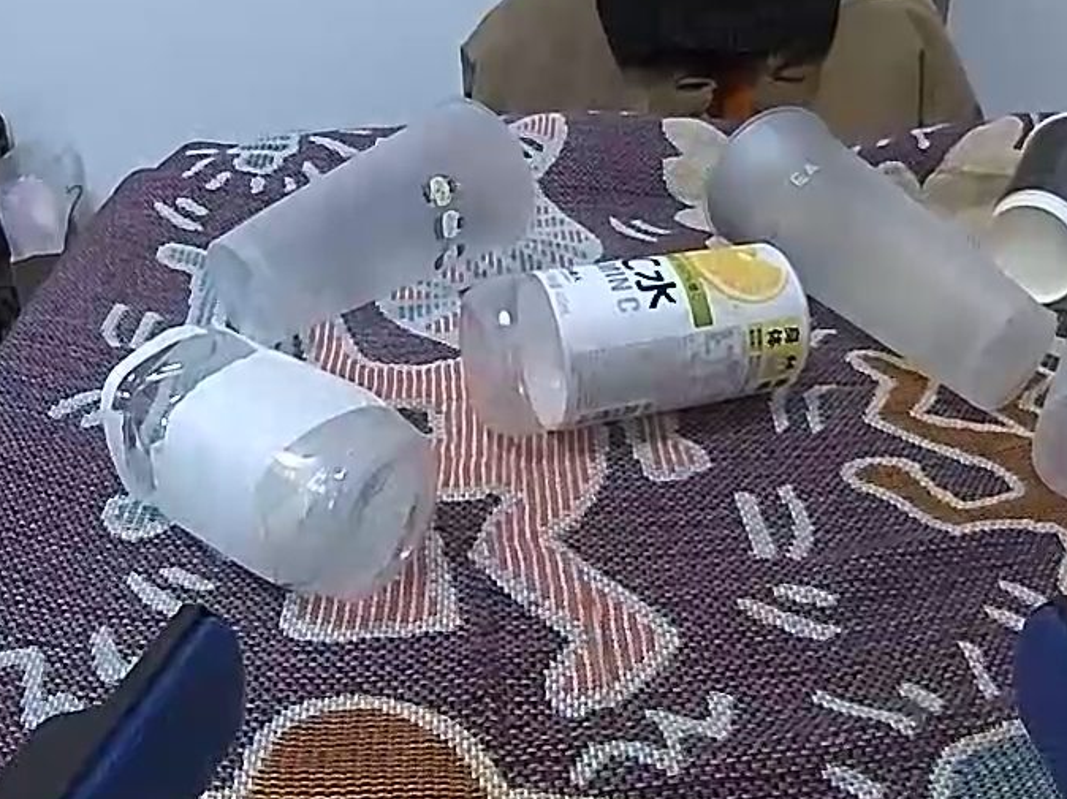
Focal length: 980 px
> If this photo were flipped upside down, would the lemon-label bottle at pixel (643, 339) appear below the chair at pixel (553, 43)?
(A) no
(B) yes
(A)
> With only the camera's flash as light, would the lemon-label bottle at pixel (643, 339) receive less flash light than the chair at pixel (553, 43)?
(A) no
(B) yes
(A)
